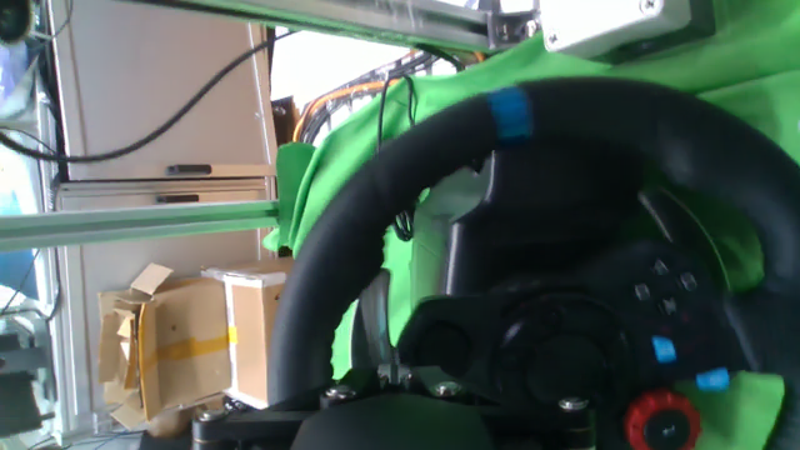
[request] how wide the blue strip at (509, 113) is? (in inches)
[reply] Around 0.6 in across.
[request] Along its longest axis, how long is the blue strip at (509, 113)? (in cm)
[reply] Best guess, 2.3 cm.
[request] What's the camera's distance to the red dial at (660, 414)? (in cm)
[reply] The red dial at (660, 414) sits about 26.3 cm away.
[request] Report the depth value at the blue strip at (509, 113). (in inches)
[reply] Looks like 9.2 in.
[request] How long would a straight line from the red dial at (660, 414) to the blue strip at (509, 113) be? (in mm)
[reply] 157 mm or so.
